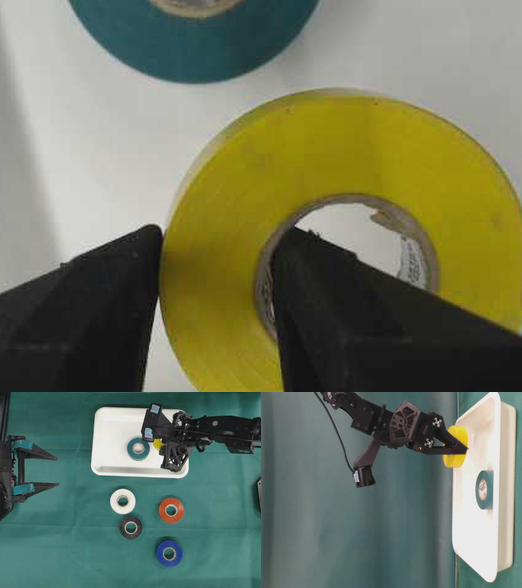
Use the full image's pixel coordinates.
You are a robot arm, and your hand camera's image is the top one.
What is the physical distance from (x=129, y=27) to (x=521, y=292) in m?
0.113

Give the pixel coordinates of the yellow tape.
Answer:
[350,249]

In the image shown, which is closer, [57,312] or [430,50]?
[57,312]

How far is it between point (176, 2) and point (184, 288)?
0.091 metres

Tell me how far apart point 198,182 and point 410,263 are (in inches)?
1.80

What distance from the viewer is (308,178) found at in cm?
14.0

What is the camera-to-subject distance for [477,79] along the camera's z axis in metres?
0.235

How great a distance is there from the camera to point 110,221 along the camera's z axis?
224 millimetres

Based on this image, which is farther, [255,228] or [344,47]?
[344,47]

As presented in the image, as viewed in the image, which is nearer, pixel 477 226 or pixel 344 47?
pixel 477 226

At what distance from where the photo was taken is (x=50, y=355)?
89mm

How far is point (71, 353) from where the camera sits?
9.1cm

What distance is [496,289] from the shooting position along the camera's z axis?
5.81 inches

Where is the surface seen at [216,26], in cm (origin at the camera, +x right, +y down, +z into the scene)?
(-1.1, -4.3, 20.3)

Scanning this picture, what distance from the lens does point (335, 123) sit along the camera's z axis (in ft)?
0.456

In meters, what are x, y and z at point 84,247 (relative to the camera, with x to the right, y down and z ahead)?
(-0.050, 0.015, 0.223)

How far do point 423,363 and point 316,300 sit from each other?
2.6cm

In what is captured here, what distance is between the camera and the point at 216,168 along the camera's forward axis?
0.451 feet
